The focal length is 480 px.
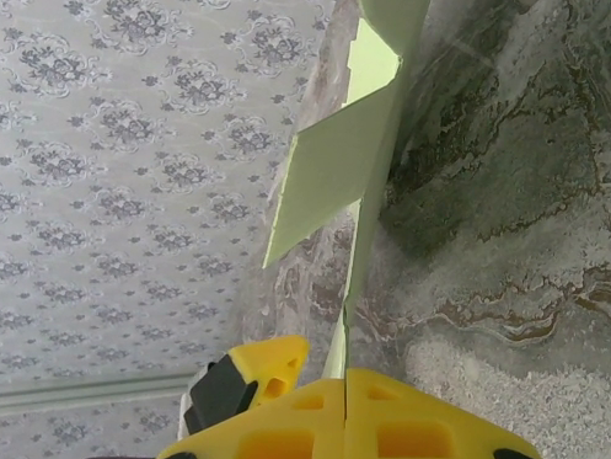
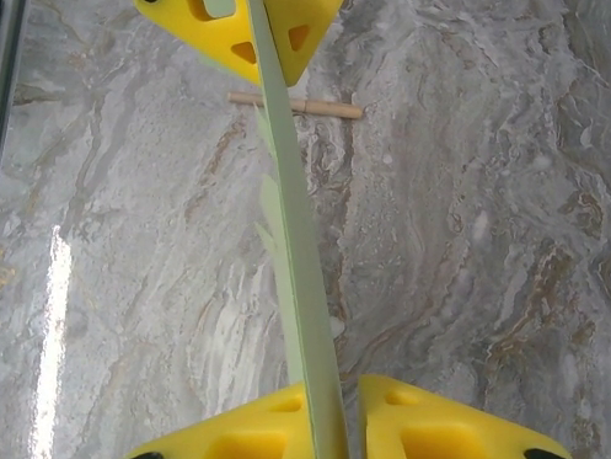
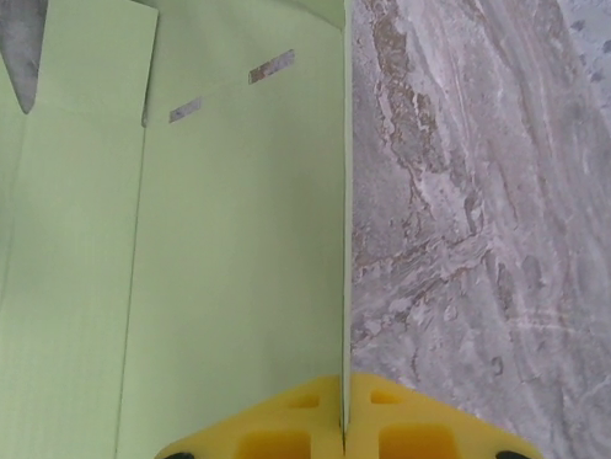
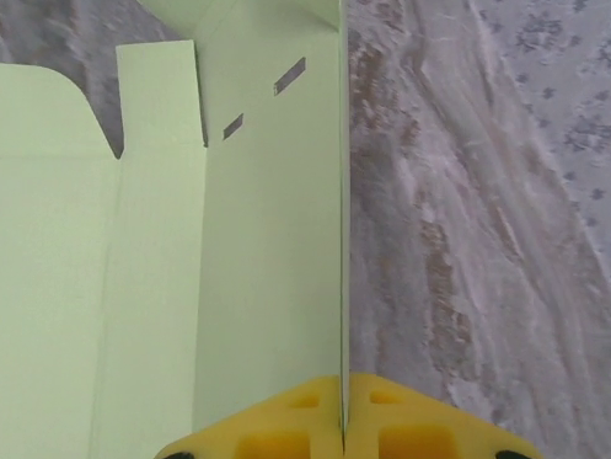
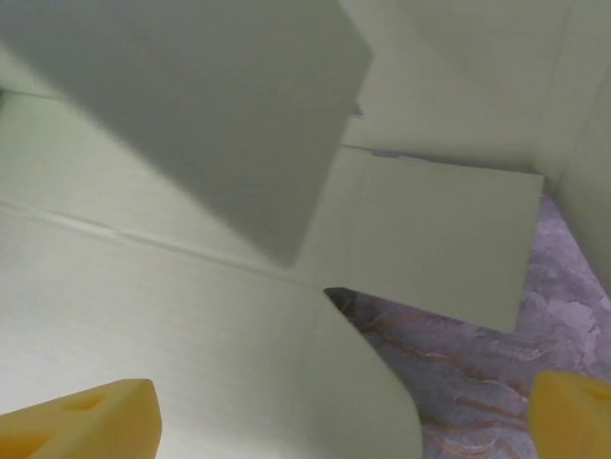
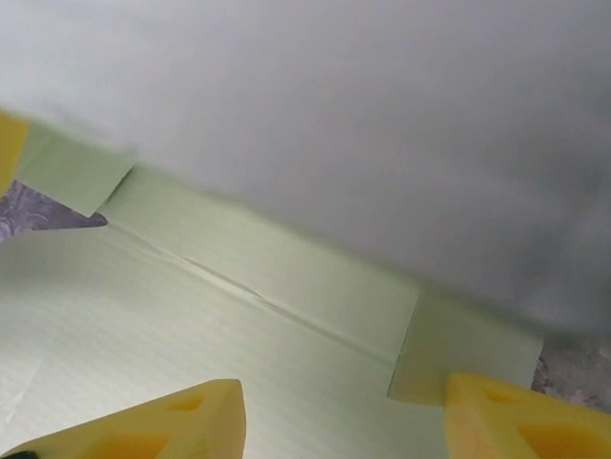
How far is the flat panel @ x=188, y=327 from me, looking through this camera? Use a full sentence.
The flat panel @ x=188, y=327 lies at roughly 16.9 cm from the camera.
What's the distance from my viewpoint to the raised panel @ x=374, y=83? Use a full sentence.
The raised panel @ x=374, y=83 sits 7.1 cm from the camera.
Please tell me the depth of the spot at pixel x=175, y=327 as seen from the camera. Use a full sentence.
The spot at pixel x=175, y=327 has a depth from the camera of 17.1 cm.
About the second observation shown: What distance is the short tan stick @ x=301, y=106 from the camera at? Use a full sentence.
The camera sees the short tan stick @ x=301, y=106 at a depth of 49.6 cm.
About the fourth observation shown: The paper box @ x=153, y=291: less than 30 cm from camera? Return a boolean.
true
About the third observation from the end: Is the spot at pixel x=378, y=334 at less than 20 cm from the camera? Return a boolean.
false
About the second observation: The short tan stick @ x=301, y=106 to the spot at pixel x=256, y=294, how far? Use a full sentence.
The direct distance between the short tan stick @ x=301, y=106 and the spot at pixel x=256, y=294 works out to 20.1 cm.
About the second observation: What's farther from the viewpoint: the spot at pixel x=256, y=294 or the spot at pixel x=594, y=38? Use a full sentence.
Of the spot at pixel x=256, y=294 and the spot at pixel x=594, y=38, the more remote from the camera is the spot at pixel x=594, y=38.
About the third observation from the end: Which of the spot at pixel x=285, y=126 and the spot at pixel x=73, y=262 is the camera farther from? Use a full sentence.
Between the spot at pixel x=285, y=126 and the spot at pixel x=73, y=262, the more distant from the lens is the spot at pixel x=73, y=262.
